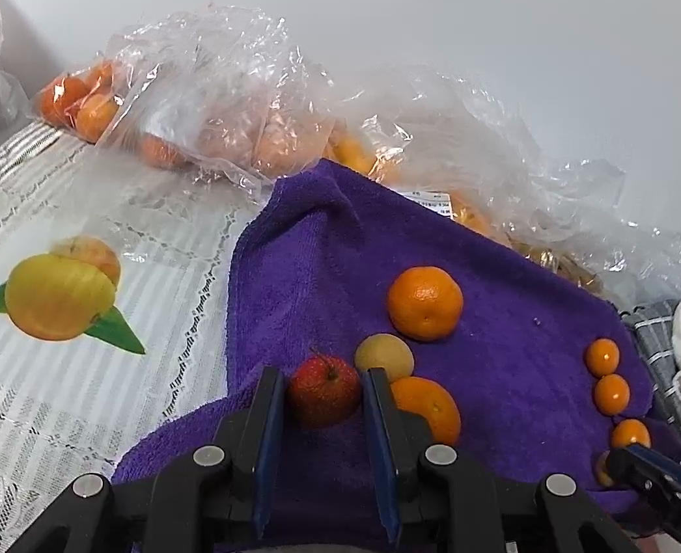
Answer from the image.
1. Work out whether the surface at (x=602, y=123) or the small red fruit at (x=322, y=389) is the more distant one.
It would be the surface at (x=602, y=123).
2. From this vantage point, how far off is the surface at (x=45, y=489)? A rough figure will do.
94 mm.
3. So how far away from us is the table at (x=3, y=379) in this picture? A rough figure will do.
Its depth is about 110 mm.
